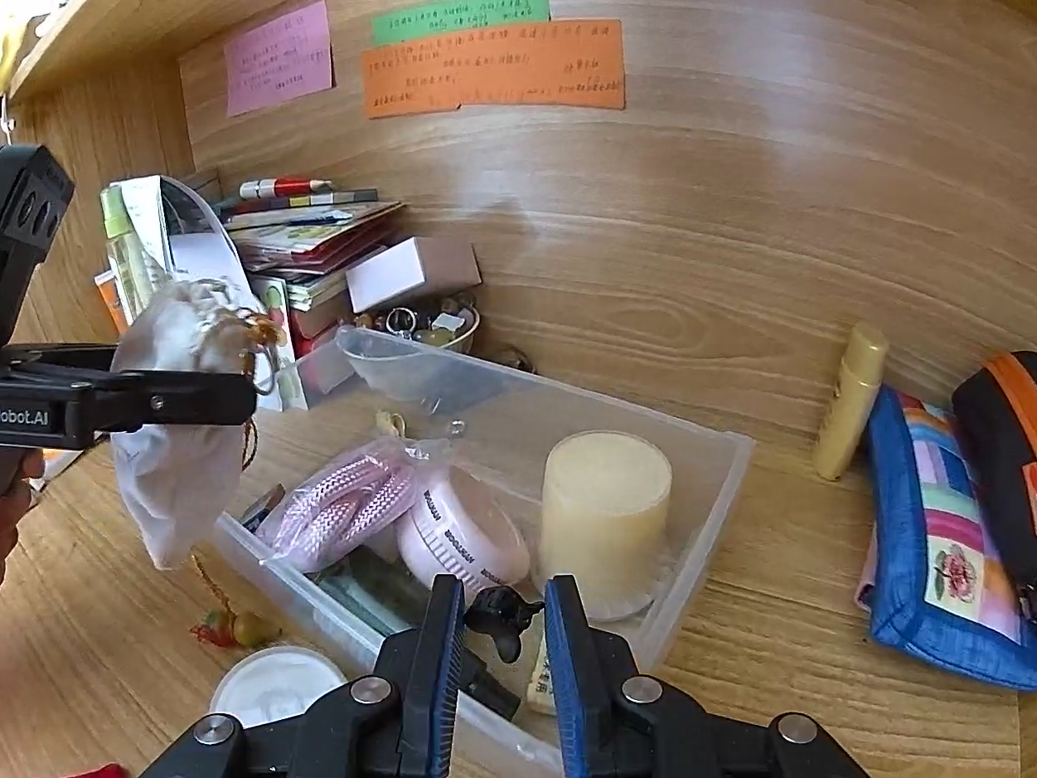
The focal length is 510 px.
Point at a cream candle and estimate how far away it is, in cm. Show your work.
Position in the image: (605, 482)
Edge pixels: (541, 519), (664, 532)
Span in pixels = sqrt((664 - 541)**2 + (532 - 519)**2) = 124 px
Real span ~ 5.1 cm
Distance = focal length * real span / span in pixels = 510 * 5.1 / 124 = 21.0 cm
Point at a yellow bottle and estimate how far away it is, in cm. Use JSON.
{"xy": [868, 347], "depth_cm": 23.1}
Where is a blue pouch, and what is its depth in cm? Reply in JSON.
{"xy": [918, 605], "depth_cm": 15.5}
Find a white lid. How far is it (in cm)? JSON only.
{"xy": [273, 684], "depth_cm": 18.1}
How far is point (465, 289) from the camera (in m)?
0.385
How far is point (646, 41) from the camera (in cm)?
22.3
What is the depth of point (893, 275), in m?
0.235
